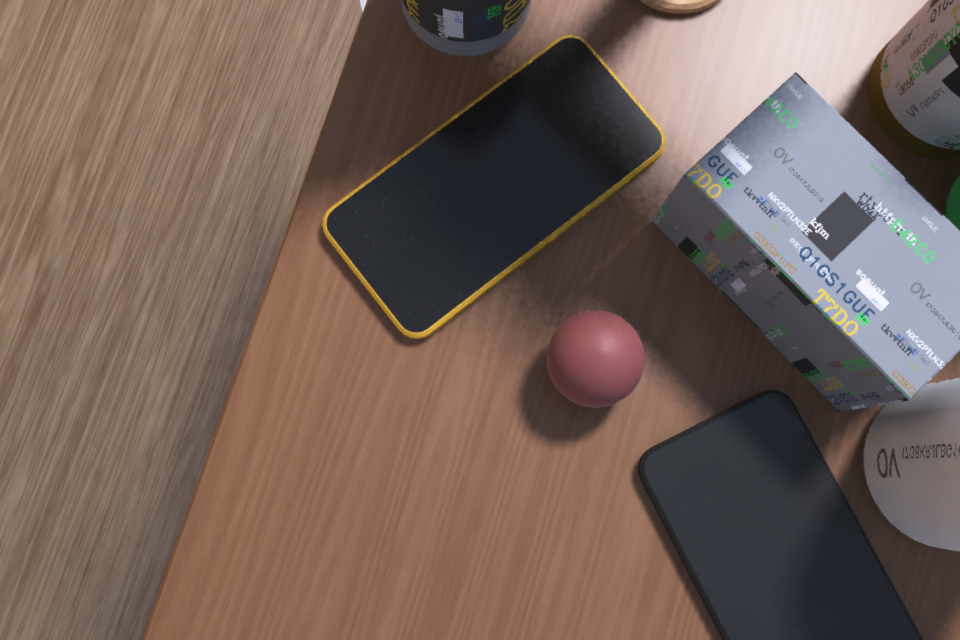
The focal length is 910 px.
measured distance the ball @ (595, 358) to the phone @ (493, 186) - 10.1 centimetres
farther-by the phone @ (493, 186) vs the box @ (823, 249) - 6.8 centimetres
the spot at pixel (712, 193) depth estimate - 36.5 centimetres
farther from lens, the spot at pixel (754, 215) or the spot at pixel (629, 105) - The spot at pixel (629, 105)
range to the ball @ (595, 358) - 38.2 centimetres
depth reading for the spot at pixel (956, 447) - 33.4 centimetres
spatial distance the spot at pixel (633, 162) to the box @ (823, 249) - 10.5 centimetres
